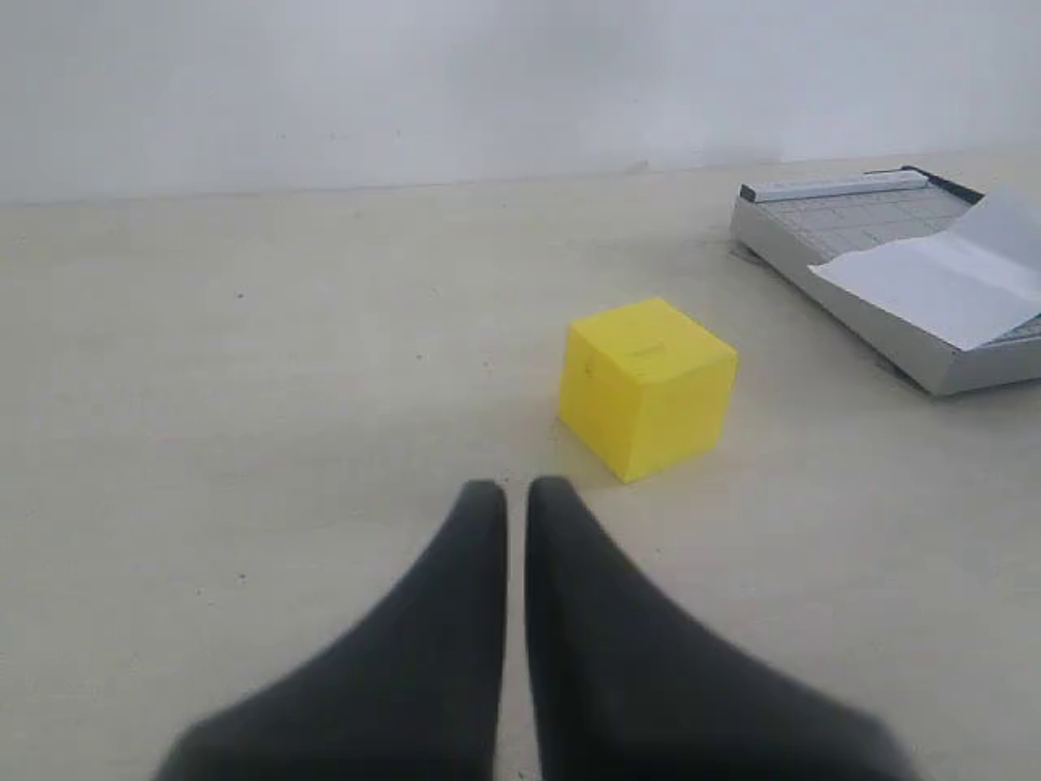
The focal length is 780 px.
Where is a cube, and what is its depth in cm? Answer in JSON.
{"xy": [646, 388], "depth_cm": 35.6}
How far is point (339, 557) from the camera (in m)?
0.333
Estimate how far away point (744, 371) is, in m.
0.471
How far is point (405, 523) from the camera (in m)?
0.351
